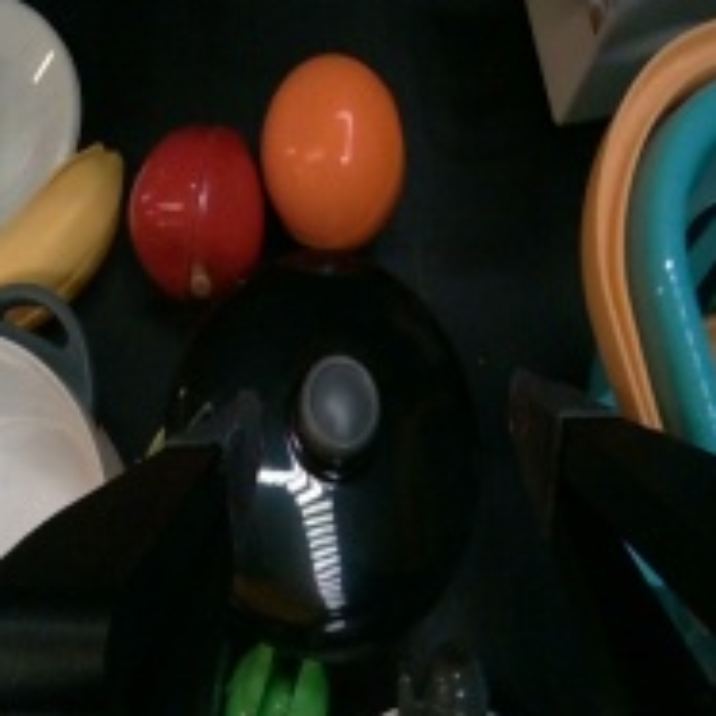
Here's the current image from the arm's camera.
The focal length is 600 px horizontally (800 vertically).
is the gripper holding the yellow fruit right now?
No, it isn't.
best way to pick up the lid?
Close the jaws around the knob on top and lift straight up.
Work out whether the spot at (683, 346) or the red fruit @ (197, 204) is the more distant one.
My answer is the red fruit @ (197, 204).
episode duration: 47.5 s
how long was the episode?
47.5 s
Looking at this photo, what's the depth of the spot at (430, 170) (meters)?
About 0.273 m from the camera.
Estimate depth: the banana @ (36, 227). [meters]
It's roughly 0.231 m from the lens.
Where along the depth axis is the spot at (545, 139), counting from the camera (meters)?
Depth: 0.280 m.
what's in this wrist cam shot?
A gripper over a shiny black lid with a grey knob, with toy-like fruit, white dishes and teal and orange rimmed containers around it on a dark surface.
